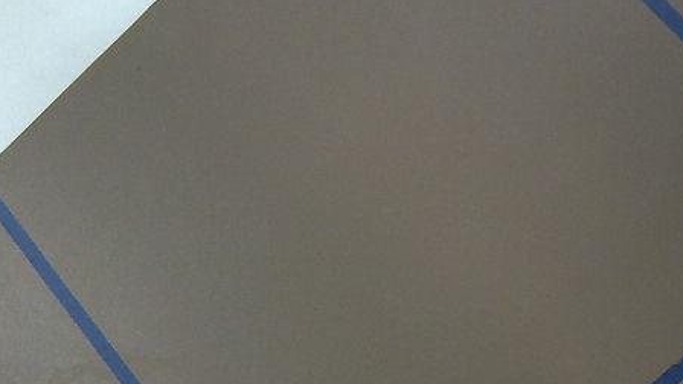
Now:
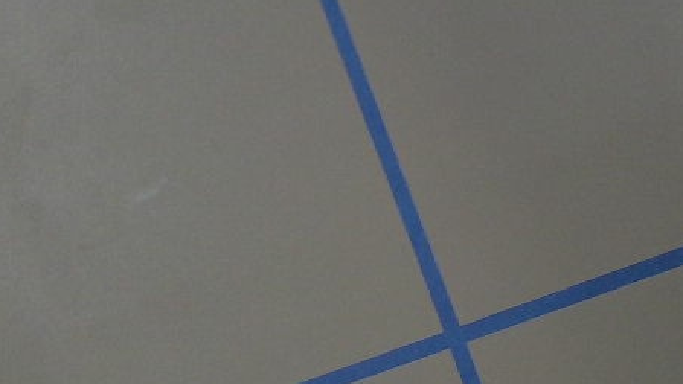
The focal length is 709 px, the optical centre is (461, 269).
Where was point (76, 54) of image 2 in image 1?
out of view
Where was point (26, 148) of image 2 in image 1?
out of view
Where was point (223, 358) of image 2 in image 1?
out of view
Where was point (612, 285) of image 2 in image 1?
out of view
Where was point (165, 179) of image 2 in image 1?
out of view
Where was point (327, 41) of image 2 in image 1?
out of view
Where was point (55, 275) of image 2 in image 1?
out of view
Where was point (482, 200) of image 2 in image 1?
out of view
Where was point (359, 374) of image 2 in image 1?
out of view
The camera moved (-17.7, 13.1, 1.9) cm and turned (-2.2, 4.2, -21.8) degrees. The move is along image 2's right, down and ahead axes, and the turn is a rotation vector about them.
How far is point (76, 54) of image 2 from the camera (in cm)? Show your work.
Match in image 1: out of view, so can't triangulate
Estimated depth ~ 43.1 cm
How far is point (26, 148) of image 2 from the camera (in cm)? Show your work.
Match in image 1: out of view, so can't triangulate
Estimated depth ~ 42.9 cm
